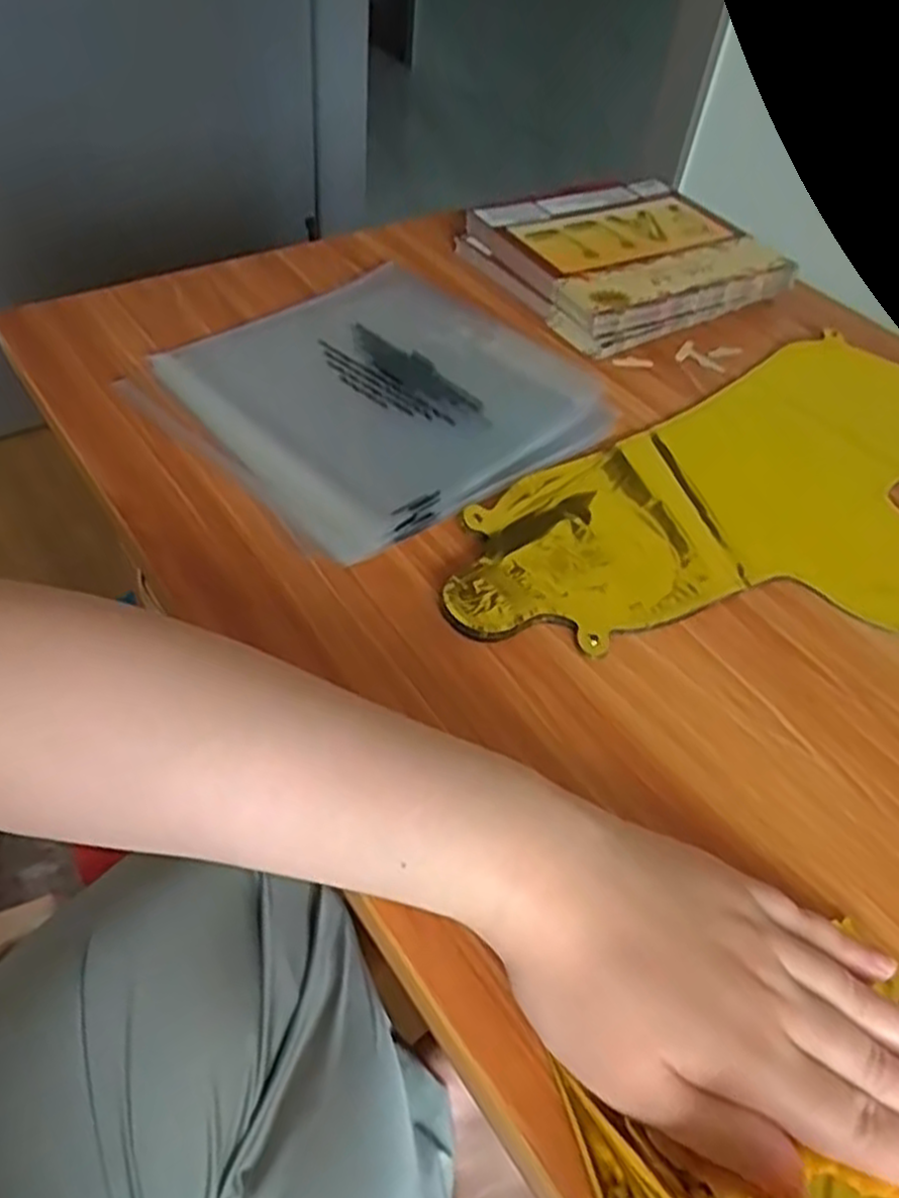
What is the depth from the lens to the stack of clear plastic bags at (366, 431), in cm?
48.0
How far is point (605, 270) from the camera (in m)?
0.579
